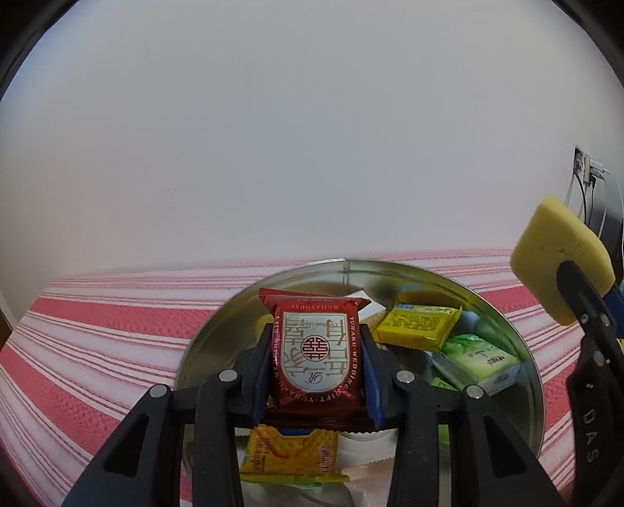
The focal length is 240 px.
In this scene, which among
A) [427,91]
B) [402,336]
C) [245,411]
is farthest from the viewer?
[427,91]

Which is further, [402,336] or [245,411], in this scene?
[402,336]

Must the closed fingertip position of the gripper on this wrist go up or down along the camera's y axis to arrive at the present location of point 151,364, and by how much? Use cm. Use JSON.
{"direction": "down", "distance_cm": 6.3}

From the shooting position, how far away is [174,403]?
6.4 centimetres

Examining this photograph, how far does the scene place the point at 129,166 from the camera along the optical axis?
244mm

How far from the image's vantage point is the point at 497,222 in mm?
370

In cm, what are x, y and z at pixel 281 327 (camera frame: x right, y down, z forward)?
(-1.5, 2.7, 10.0)

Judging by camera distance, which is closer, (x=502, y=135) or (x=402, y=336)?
(x=402, y=336)

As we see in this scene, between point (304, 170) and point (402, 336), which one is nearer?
point (402, 336)

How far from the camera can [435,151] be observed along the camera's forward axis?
0.946 ft

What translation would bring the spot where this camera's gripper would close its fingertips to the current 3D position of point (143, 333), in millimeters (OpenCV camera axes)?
(-197, 44, 85)

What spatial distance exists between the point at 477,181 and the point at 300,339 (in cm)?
39.4

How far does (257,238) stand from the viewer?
1.087 feet

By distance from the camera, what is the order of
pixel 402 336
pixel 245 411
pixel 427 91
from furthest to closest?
pixel 427 91 → pixel 402 336 → pixel 245 411

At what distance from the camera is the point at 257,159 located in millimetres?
273

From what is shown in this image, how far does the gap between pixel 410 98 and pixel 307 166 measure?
0.559 ft

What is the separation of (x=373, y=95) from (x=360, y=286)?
0.774ft

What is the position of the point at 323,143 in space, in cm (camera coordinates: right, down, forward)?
(0.9, -15.0, 27.2)

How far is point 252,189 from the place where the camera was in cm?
29.3

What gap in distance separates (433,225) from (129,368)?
45.2 cm

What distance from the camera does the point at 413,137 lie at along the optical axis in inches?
10.86

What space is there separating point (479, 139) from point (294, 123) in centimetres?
28.7

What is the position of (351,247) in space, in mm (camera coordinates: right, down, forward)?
(52, -25, 354)

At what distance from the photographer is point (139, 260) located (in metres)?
0.322

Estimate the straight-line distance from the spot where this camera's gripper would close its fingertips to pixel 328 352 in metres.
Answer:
0.037

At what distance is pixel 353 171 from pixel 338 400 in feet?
0.910

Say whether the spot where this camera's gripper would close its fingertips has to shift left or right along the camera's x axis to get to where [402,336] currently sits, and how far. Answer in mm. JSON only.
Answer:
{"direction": "right", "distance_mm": 75}
